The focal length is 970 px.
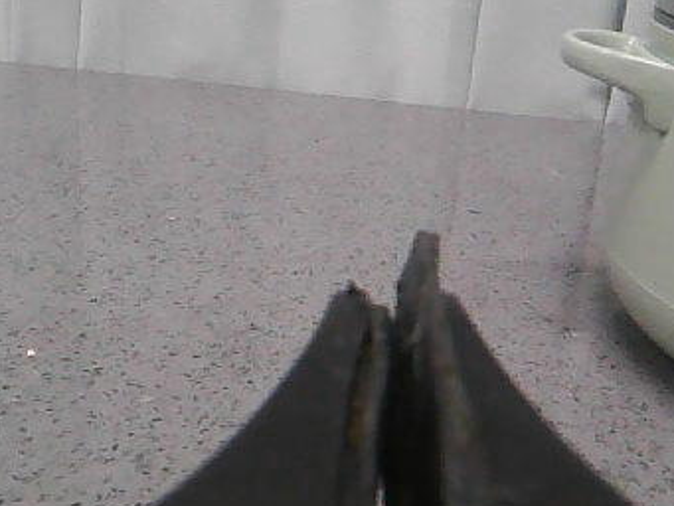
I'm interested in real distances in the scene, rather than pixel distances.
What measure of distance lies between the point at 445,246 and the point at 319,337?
376 mm

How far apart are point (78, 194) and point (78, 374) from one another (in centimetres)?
19.0

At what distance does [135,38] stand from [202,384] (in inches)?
19.60

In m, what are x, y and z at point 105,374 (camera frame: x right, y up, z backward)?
(-0.079, -0.041, -0.348)

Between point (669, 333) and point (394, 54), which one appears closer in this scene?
point (669, 333)

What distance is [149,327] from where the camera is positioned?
15.08 inches

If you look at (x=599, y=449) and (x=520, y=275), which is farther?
(x=520, y=275)

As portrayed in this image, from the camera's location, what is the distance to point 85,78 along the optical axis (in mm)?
774

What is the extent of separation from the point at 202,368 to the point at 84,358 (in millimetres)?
42

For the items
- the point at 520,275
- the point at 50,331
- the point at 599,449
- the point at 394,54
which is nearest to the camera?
the point at 599,449

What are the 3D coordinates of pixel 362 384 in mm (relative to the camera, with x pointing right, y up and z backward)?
(3, -14, -105)

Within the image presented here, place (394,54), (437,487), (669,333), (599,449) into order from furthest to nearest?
(394,54), (669,333), (599,449), (437,487)

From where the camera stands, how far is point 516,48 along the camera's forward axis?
30.06 inches

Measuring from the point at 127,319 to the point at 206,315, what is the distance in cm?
3.0

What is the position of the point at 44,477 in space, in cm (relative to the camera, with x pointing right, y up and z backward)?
(-8.2, -6.3, -29.3)

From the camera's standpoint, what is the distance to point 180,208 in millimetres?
510

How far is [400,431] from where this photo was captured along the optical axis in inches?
4.48

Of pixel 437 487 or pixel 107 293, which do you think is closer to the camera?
pixel 437 487

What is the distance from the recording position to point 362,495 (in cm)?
8.6

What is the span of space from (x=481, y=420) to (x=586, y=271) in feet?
1.291

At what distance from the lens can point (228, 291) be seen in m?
0.418

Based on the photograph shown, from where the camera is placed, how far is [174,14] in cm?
77.0

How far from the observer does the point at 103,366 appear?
0.354 meters
